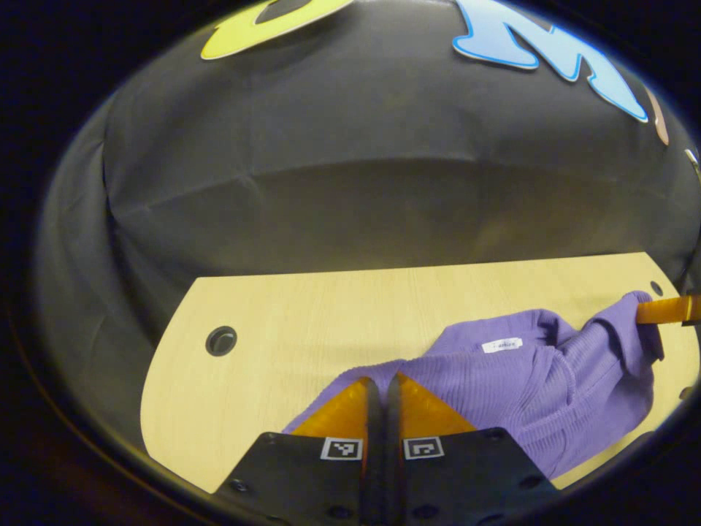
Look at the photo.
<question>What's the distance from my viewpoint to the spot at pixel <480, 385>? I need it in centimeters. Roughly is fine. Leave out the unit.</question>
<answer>12</answer>
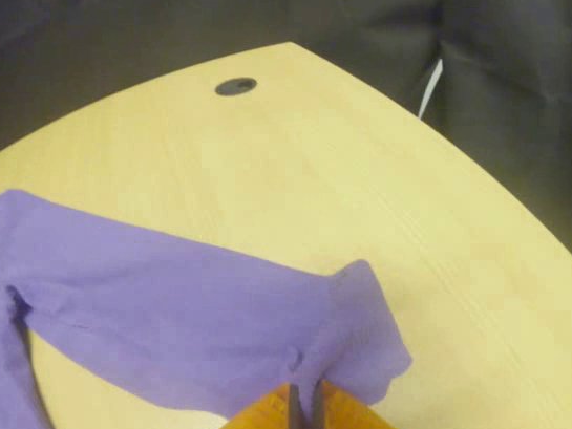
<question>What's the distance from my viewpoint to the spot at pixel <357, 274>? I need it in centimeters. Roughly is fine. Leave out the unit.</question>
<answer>21</answer>
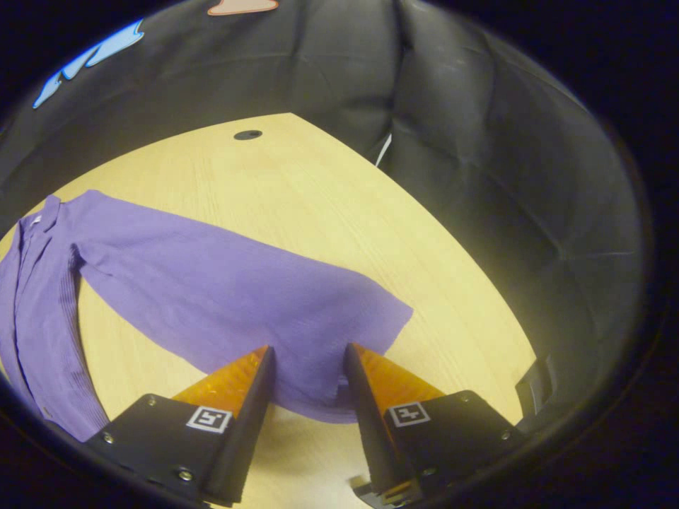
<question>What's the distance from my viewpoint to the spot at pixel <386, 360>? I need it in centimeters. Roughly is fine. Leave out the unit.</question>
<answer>12</answer>
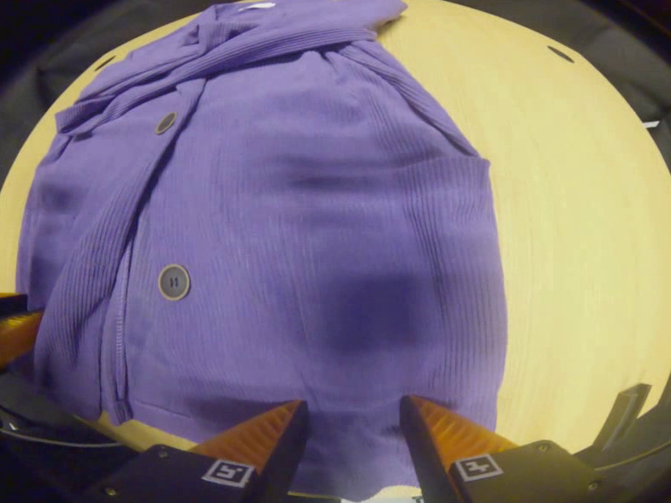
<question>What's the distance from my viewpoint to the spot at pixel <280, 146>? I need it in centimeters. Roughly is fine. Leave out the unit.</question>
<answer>15</answer>
